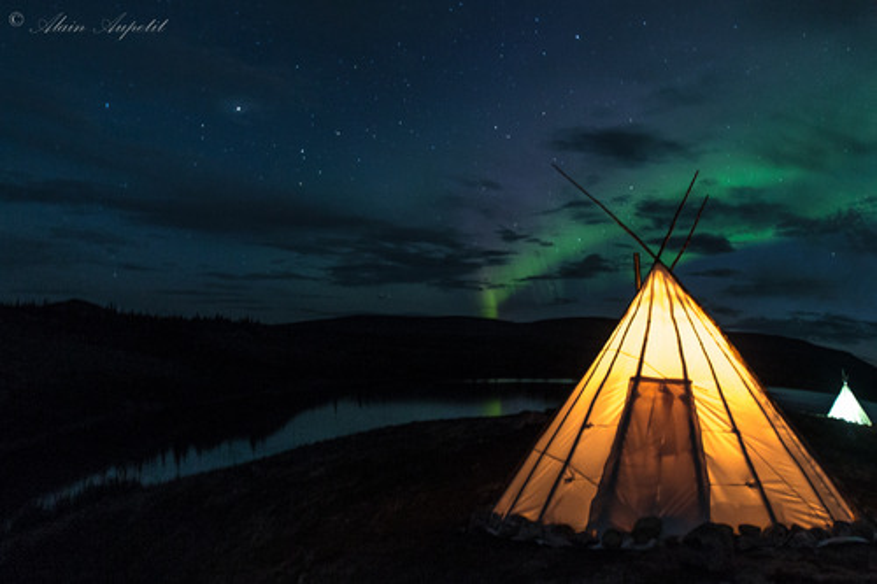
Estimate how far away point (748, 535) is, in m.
6.857
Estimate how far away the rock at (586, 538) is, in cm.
713.1
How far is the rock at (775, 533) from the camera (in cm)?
691.8
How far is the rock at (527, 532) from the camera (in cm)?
757.4
